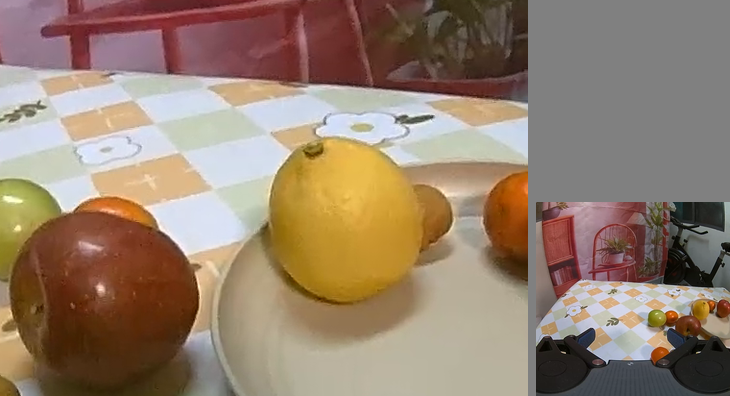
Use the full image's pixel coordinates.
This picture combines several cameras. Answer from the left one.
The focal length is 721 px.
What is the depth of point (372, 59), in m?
1.051
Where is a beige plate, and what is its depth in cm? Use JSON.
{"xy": [500, 394], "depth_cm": 21.7}
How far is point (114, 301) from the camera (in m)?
0.222
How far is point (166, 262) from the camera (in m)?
0.234
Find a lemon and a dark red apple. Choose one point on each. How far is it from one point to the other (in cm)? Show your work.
Lemon: pixel (344, 219), depth ≈ 23.8 cm
Dark red apple: pixel (103, 297), depth ≈ 22.1 cm
Offset across the image ≈ 8.2 cm
Depth offset = 23.8 − 22.1 = 1.7 cm
Straight-line distance = √(offset across the image² + depth offset²) = √(8.2² + 1.7²) = 8.4 cm
